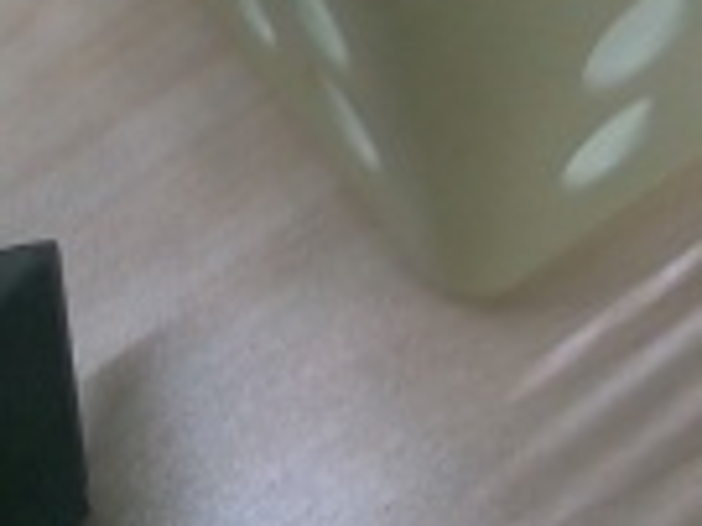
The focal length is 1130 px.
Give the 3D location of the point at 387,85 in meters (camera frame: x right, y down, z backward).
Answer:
(0.002, -0.011, -0.071)

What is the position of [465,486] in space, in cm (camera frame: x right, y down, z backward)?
(1.0, 2.0, -9.9)

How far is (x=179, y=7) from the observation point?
123 mm

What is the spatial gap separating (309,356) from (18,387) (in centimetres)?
3.2

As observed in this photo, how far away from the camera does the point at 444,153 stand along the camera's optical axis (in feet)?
0.253

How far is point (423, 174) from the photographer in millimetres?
81

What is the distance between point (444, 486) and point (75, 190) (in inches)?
1.86

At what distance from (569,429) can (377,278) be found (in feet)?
0.075

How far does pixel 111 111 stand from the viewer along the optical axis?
0.119 meters

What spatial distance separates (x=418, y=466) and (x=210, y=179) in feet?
0.117

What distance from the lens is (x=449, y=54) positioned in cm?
6.4

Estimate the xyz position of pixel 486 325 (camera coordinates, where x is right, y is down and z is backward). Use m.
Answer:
(0.013, 0.006, -0.105)

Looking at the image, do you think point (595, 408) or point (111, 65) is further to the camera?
point (111, 65)

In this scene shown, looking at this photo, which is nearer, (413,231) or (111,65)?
(413,231)

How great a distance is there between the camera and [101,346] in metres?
0.108

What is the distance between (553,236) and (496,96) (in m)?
0.030

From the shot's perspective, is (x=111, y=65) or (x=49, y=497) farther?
(x=111, y=65)

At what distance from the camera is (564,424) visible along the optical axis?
3.96 inches

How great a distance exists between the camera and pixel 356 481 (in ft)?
0.330

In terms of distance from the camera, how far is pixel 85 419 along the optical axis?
4.18 inches
